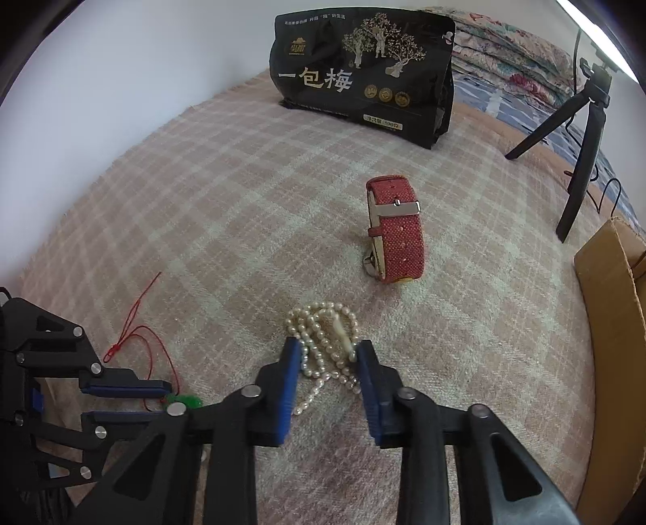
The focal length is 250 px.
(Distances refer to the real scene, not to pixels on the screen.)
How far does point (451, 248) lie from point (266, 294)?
4.86 inches

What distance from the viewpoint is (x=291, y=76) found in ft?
0.802

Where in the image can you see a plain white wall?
(133, 68)

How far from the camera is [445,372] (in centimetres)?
11.3

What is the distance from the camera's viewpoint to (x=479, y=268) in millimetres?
144

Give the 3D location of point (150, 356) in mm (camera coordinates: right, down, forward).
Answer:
(-112, 49, 126)

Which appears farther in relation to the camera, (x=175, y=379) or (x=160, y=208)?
(x=160, y=208)

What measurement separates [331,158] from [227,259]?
5.19 inches

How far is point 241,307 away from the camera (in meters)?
0.139

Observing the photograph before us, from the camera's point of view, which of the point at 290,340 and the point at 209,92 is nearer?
the point at 290,340

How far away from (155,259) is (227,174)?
0.339 feet

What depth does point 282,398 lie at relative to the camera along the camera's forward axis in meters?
0.076

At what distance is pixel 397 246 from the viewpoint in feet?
0.338

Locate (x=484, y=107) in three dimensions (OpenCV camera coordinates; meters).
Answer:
(0.348, -0.376, 0.357)

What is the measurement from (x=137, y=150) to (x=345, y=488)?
19.07 inches

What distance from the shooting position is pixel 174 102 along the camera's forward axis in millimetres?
312

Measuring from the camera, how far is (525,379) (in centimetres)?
10.3

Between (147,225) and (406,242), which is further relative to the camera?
(147,225)

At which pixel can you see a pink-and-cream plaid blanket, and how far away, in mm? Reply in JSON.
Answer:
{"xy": [242, 194], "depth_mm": 189}
